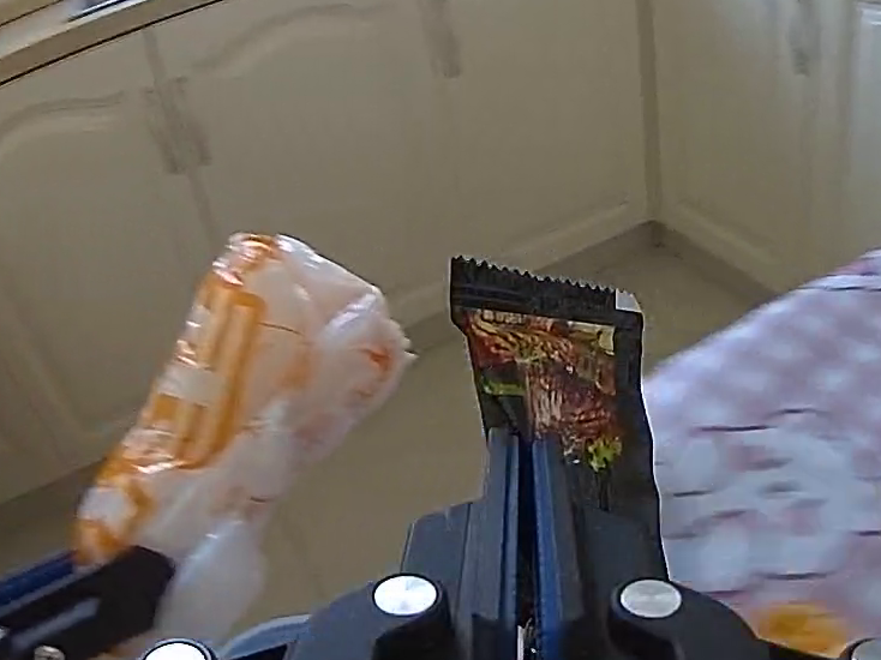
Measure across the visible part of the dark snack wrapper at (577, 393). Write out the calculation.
Real size ~ 3.1 cm
Edges: (480, 401), (641, 388)
Apparent size = sqrt((641 - 480)**2 + (401 - 388)**2) = 162 px
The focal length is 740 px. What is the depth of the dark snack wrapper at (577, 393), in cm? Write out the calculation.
Distance from the camera = focal length * real size / apparent size = 740 * 3.1 / 162 = 14.2 cm
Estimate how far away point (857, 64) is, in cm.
97.4
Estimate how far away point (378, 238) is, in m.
1.277
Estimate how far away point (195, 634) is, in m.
0.144
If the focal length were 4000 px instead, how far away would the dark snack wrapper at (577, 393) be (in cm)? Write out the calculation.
Distance from the camera = focal length * real size / apparent size = 4000 * 3.1 / 162 = 76.5 cm
